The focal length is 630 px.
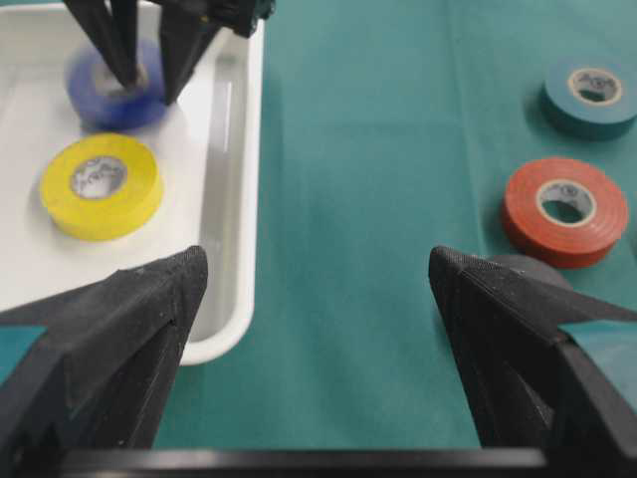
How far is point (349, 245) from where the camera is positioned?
15.78 inches

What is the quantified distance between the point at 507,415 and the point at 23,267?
34.7 centimetres

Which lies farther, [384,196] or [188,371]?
[384,196]

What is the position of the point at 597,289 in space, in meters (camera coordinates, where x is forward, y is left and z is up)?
(0.379, -0.173, -0.033)

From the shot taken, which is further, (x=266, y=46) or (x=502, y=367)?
(x=266, y=46)

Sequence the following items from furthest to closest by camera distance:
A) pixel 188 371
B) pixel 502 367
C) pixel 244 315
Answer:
pixel 188 371 → pixel 244 315 → pixel 502 367

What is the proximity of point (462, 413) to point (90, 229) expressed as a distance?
24.6 cm

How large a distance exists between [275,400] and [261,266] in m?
0.086

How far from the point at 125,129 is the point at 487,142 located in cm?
25.6

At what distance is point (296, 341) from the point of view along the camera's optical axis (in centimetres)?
36.6

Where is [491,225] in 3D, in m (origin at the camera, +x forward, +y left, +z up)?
(0.406, -0.117, 0.005)

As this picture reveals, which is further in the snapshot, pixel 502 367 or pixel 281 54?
pixel 281 54

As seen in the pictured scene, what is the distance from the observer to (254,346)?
14.36 inches

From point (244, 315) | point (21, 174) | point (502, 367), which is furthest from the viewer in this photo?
point (21, 174)

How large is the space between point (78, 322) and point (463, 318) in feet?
0.268

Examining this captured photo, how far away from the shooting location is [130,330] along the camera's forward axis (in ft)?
0.371

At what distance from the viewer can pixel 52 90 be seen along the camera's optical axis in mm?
483

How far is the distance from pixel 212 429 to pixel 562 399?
271 mm

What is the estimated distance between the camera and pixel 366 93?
0.474m

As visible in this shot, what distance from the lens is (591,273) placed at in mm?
385

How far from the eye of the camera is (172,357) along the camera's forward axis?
5.57 inches

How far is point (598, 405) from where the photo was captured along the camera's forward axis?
0.089 metres

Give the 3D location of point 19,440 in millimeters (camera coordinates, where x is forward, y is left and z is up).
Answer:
(86, 39, -28)
